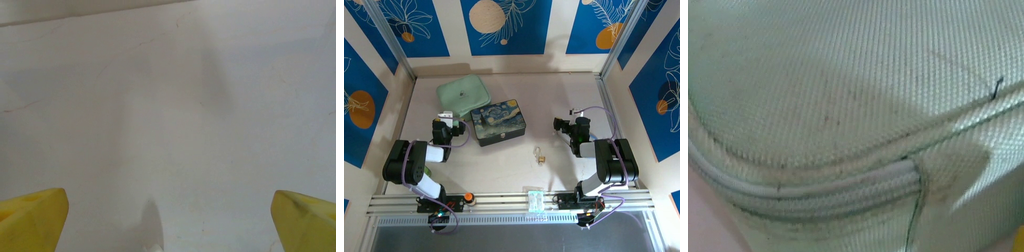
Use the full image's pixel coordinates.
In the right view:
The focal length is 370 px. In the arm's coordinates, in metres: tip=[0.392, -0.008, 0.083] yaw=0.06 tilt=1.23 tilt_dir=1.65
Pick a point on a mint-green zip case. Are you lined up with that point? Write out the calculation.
Mint-green zip case: at (874, 73)
Spot straight below the gripper: (824, 247)
Offset right in the image: about 0.016 m
Offset up in the image: about 0.041 m
Image right, in the arm's axes = (cos(yaw), sin(yaw)) = (cos(0.06), sin(0.06)) = (0.998, 0.060)
Image up, in the arm's axes = (-sin(yaw), cos(yaw)) = (-0.060, 0.998)
Move = offset right * image right + offset up * image up = 0.016 * (0.998, 0.060) + 0.041 * (-0.060, 0.998) = (0.014, 0.042) m
New position = tip + move = (0.392, -0.008) + (0.014, 0.042) = (0.406, 0.034) m
Length of the move = sqrt(0.014^2 + 0.042^2) = 0.044 m
Lined up (within 0.02 m)? 0.044 >= 0.02, so no
